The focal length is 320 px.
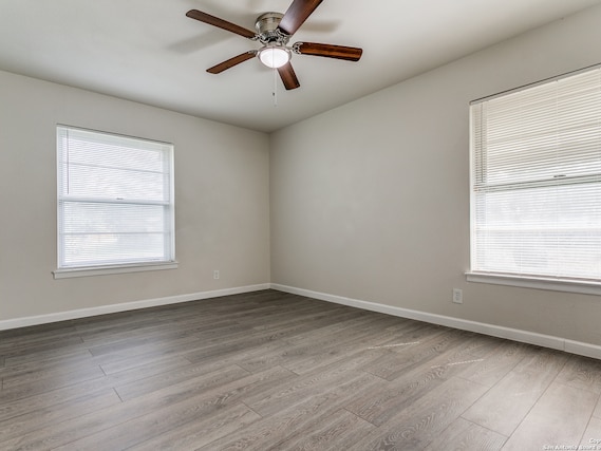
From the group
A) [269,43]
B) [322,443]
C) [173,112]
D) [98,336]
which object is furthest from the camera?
[173,112]

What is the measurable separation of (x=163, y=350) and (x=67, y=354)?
28.9 inches

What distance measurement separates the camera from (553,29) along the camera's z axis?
2.56m

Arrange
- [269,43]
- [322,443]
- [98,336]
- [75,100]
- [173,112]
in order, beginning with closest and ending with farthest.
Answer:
[322,443] < [269,43] < [98,336] < [75,100] < [173,112]

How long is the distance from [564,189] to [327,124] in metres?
2.74

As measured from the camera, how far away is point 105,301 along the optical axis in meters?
3.75

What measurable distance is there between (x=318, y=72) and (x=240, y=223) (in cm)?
257

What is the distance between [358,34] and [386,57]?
1.62ft

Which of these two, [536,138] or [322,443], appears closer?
[322,443]

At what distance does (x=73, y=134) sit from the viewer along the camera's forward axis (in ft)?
11.9

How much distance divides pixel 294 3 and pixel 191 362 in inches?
98.6

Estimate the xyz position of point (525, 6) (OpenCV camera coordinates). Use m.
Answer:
(1.65, -1.60, 2.37)

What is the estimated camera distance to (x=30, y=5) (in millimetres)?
2266

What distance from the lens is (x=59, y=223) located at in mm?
3504

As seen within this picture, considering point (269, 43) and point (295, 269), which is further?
point (295, 269)

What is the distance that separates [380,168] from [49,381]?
138 inches

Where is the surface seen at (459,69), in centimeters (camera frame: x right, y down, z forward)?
(152, -149, 309)

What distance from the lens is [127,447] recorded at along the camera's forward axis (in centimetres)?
145

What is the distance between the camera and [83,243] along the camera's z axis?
3676 millimetres

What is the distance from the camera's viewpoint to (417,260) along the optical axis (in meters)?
3.41

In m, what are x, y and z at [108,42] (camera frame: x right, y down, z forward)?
(-1.64, -1.56, 2.72)

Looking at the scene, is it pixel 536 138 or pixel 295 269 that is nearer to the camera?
pixel 536 138

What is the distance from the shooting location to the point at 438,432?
5.14 feet
